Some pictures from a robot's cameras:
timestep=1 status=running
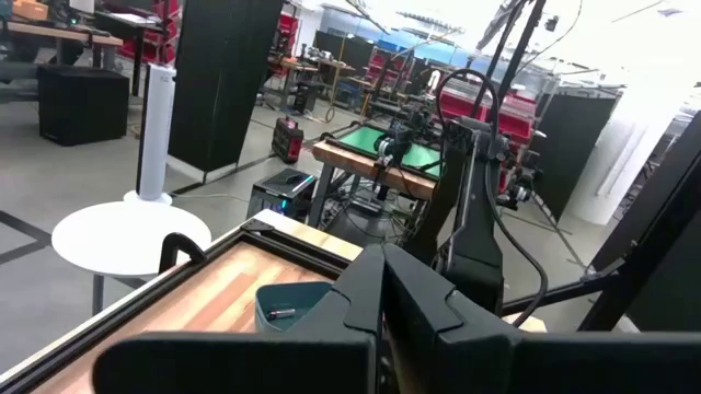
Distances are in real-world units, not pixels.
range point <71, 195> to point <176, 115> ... 1.12m
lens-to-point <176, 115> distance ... 3.12m
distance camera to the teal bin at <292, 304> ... 0.63m
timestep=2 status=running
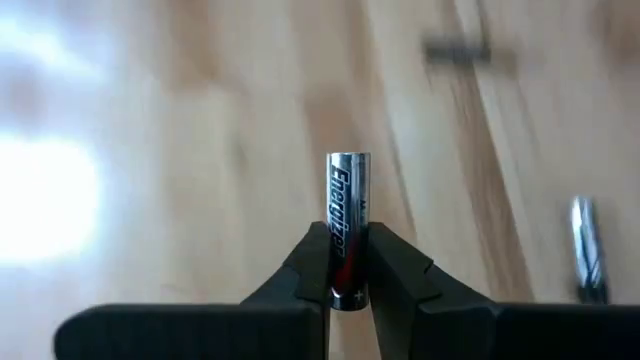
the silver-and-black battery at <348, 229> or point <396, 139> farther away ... point <396, 139>
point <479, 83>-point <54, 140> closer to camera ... point <479, 83>
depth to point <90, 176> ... 0.20m
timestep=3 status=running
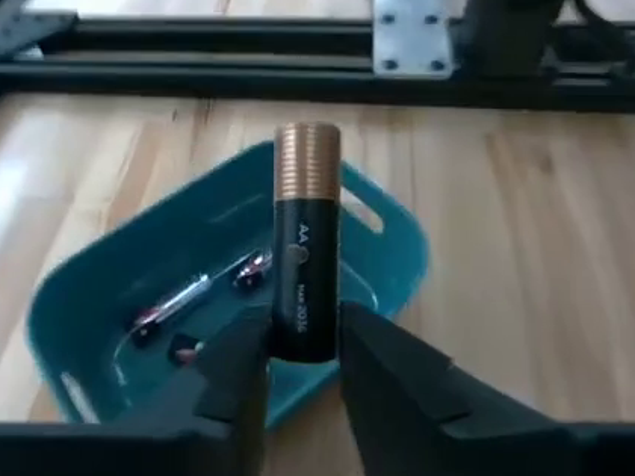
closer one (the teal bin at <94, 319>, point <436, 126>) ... the teal bin at <94, 319>
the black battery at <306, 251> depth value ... 0.10m
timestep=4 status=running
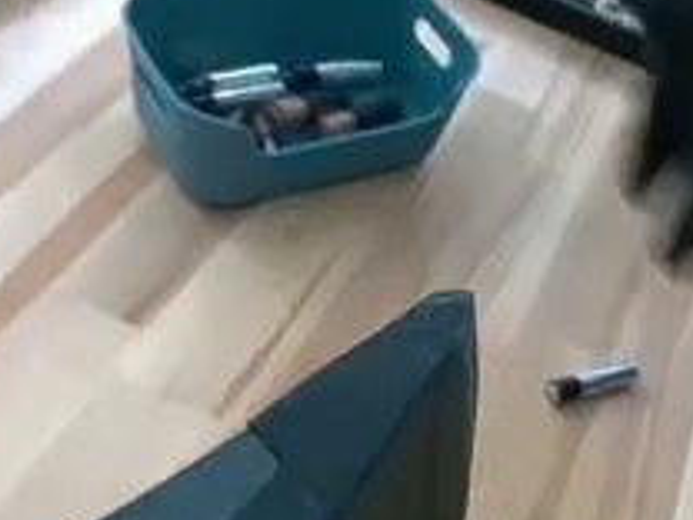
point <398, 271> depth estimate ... 0.50m
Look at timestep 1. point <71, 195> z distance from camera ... 2.32m
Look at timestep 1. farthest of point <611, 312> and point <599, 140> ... point <599, 140>
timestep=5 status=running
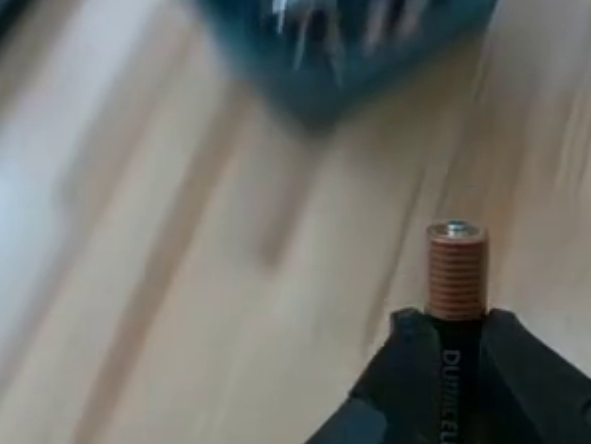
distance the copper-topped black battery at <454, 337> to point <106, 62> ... 0.30m
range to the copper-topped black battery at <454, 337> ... 0.09m
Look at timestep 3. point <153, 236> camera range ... 0.23m
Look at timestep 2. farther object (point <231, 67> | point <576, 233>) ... point <231, 67>
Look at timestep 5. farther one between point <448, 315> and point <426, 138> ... point <426, 138>
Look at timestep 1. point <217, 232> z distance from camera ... 2.46m
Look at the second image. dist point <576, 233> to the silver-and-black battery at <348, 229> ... 0.12m
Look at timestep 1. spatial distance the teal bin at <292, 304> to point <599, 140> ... 5.28m
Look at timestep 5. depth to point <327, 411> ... 0.25m
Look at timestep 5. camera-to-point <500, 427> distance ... 0.08m
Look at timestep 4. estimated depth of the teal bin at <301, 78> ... 0.57m
